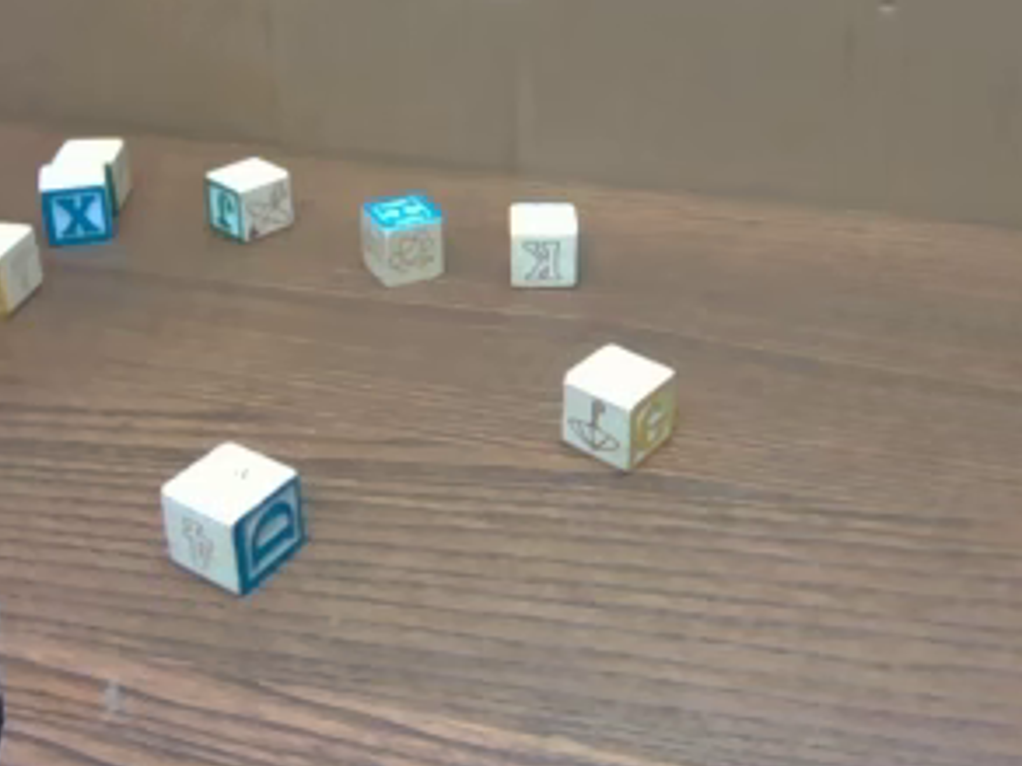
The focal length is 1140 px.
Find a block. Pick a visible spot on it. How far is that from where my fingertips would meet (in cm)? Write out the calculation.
Where the fingertips would meet: pixel (582, 642), depth: about 9.5 cm
Block: pixel (232, 512), depth: about 33.9 cm
Ahead = object depth - fingertip depth = 33.9 - 9.5 = 24.4 cm
Right of the fingertips: about -10.5 cm
Down from the fingertips: about 5.1 cm
Distance = sqrt(ahead^2 + right^2 + down^2) = sqrt(24.4^2 + (-10.5)^2 + 5.1^2) = 27.0 cm
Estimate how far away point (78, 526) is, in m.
0.374
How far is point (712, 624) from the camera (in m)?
0.343
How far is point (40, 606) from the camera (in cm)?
34.2
